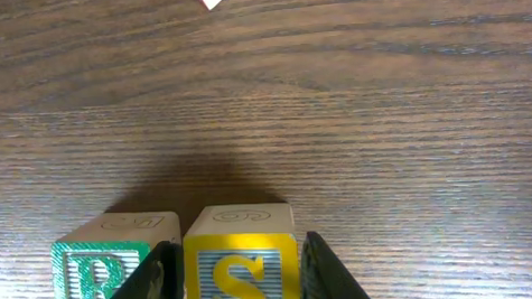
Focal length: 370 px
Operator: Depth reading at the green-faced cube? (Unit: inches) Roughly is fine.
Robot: 4 inches
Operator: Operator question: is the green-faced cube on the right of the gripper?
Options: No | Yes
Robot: No
